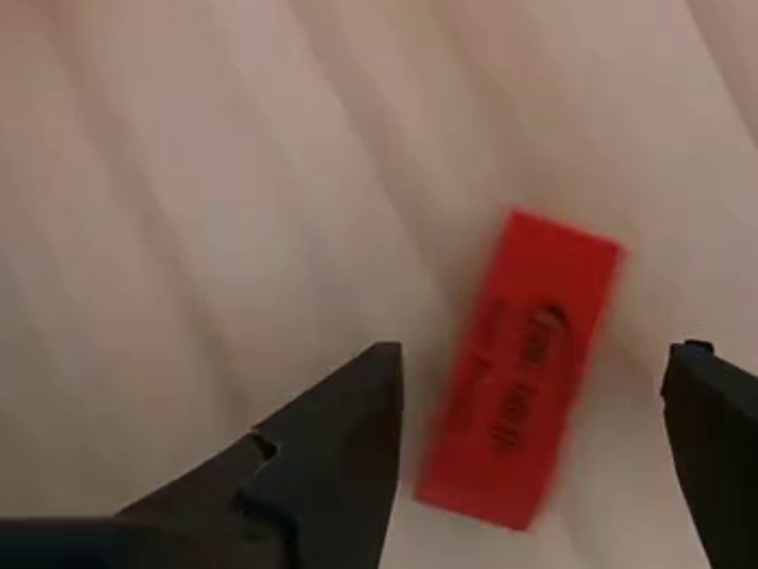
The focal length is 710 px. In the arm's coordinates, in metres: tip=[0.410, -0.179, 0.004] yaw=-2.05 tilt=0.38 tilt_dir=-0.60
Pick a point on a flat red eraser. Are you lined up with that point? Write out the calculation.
Flat red eraser: pixel (524, 370)
Spot straight below the gripper: (547, 367)
Offset right in the picture ≈ -0.004 m
Offset up in the picture ≈ 0.000 m
Picture right, in the arm's axes = (cos(yaw), sin(yaw)) = (cos(-2.05), sin(-2.05)) = (-0.461, -0.887)
Picture up, in the arm's axes = (-sin(yaw), cos(yaw)) = (0.887, -0.461)
Move = offset right * picture right + offset up * picture up = -0.004 * (-0.461, -0.887) + 0.000 * (0.887, -0.461) = (0.002, 0.004) m
Target = tip + move = (0.410, -0.179) + (0.002, 0.004) = (0.412, -0.175) m
Length of the move = sqrt(0.002^2 + 0.004^2) = 0.004 m
Lined up (within 0.02 m)? 0.004 < 0.02, so yes
